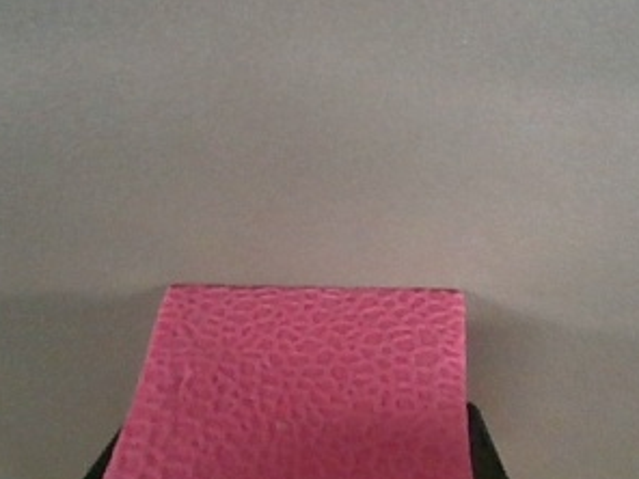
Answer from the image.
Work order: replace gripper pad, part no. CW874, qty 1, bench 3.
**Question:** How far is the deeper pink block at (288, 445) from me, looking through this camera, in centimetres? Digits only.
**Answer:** 12.8

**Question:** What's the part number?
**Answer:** The part number is CW874.

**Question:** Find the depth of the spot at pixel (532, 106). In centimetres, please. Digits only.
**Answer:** 14.7

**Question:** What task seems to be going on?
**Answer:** Gripping or handling an object

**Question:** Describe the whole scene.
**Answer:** A pink object with a pebbled, leather-like texture fills the lower middle of the view, with dark parts showing at either side of it near the bottom edge. Behind it is a plain, greyish-beige surface with soft shadows. The picture is slightly blurry and nothing else is in view.

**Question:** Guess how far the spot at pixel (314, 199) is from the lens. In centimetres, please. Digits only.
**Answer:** 15.8

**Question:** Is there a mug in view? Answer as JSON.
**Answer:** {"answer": "no"}

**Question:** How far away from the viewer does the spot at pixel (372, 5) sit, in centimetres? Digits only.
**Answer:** 14.1

